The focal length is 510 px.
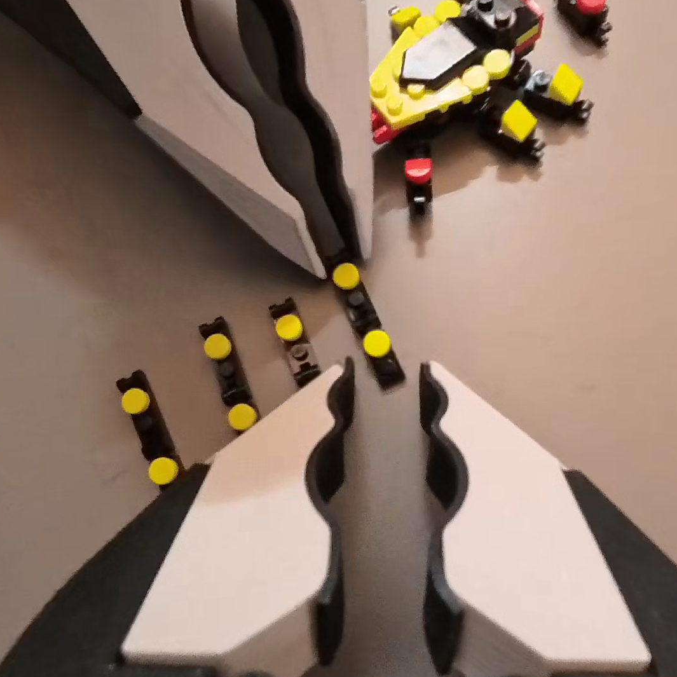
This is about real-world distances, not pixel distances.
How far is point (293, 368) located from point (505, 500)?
0.09 m

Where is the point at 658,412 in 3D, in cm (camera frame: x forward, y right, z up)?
(13.8, 9.3, -2.2)

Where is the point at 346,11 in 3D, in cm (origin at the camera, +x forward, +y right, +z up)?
(13.9, 0.3, 7.8)

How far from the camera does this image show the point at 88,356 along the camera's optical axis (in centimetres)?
18.0

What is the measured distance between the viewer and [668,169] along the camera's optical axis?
162 millimetres

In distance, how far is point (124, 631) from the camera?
0.06 meters

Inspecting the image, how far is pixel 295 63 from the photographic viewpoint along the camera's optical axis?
14.0cm

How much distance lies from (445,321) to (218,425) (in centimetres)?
7.8

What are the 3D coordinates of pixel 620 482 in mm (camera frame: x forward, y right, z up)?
(134, 81, -41)

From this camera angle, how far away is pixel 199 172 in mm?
141

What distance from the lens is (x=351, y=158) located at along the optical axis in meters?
0.15

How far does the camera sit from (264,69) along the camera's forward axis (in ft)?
0.59

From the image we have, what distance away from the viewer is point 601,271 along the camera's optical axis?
6.12 inches

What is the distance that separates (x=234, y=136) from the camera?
137mm
